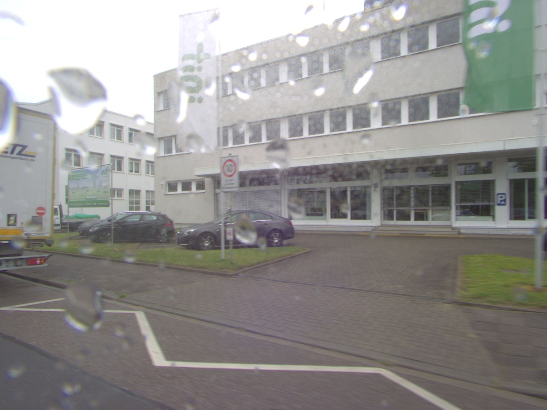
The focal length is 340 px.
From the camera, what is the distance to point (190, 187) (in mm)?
27541

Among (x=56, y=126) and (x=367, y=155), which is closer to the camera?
(x=56, y=126)

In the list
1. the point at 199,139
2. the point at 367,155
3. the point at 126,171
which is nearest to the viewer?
the point at 199,139

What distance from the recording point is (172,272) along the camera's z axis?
27.3 ft

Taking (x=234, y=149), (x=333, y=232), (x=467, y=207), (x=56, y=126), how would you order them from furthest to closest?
(x=234, y=149)
(x=467, y=207)
(x=333, y=232)
(x=56, y=126)

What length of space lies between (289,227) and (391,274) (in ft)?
20.7

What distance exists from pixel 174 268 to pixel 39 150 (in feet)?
13.3

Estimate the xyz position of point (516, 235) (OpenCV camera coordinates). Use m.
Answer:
(11.53, 1.39, 15.94)

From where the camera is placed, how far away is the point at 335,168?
20097 millimetres

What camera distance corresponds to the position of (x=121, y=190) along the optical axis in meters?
40.7

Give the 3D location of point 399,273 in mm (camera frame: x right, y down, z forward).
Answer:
(2996, 1569, 7984)

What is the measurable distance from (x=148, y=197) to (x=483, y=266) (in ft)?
137

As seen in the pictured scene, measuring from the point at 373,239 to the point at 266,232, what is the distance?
558 cm

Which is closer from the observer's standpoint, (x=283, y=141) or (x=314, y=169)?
(x=314, y=169)

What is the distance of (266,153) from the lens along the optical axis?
74.7ft

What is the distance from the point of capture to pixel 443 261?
9.53 m

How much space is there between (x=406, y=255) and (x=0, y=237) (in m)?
10.6

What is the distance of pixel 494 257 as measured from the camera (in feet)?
31.8

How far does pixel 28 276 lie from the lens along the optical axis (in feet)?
27.7

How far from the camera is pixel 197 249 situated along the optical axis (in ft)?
43.3

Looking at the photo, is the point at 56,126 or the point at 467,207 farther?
the point at 467,207

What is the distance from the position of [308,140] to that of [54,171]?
51.3 feet

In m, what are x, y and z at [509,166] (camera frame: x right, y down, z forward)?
(11.62, -1.80, 16.54)
